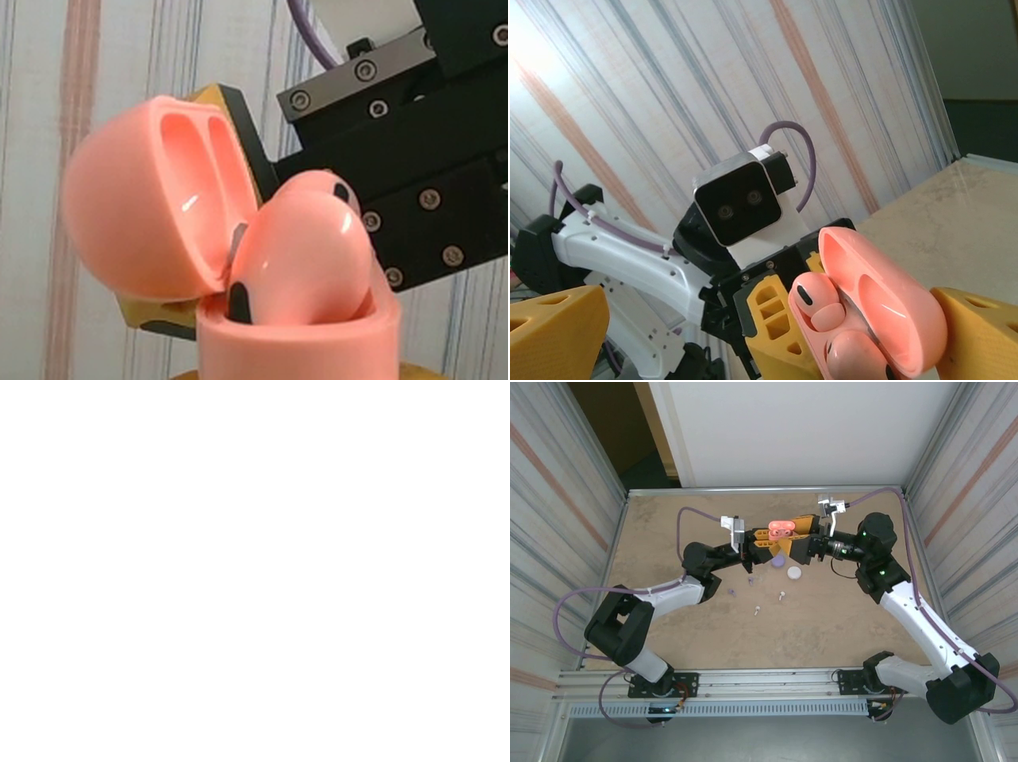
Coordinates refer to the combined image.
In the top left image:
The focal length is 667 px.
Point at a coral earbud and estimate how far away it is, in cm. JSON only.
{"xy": [302, 256], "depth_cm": 6.6}
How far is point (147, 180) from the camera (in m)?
0.06
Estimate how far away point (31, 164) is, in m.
0.69
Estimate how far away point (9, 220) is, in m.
0.70
